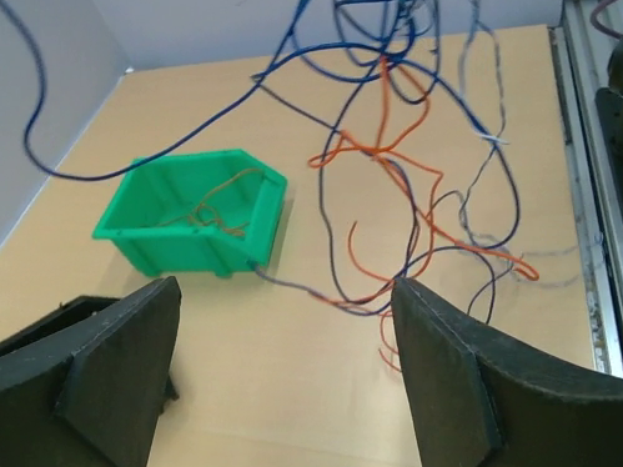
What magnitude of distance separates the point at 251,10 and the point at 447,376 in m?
0.80

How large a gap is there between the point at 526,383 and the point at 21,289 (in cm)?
65.7

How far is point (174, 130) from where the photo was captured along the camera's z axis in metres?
0.73

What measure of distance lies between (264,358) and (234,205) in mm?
205

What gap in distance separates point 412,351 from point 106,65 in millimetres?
885

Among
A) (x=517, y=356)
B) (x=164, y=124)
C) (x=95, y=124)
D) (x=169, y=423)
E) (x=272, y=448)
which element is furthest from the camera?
(x=95, y=124)

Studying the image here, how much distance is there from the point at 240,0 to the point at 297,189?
381 millimetres

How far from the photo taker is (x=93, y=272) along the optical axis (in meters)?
0.58

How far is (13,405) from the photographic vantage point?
0.07 metres

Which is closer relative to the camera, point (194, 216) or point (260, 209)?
point (260, 209)

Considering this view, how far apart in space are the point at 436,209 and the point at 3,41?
0.63 metres

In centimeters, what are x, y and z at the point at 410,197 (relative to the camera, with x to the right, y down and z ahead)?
(10.7, -3.9, 53.5)

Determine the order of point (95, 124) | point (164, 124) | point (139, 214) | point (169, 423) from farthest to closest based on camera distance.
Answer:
point (95, 124)
point (164, 124)
point (139, 214)
point (169, 423)

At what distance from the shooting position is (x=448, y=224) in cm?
50.4

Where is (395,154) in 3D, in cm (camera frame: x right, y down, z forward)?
(10.0, -9.5, 58.6)

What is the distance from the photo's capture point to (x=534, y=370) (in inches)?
3.01

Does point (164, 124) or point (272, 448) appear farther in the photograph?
point (164, 124)

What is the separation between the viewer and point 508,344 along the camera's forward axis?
92mm

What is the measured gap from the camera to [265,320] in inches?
18.96

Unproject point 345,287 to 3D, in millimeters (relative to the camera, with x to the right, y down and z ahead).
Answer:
(33, 53, 483)

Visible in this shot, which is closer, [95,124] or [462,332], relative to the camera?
[462,332]

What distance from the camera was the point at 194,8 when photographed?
0.80m

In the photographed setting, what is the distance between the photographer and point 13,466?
6.7 cm
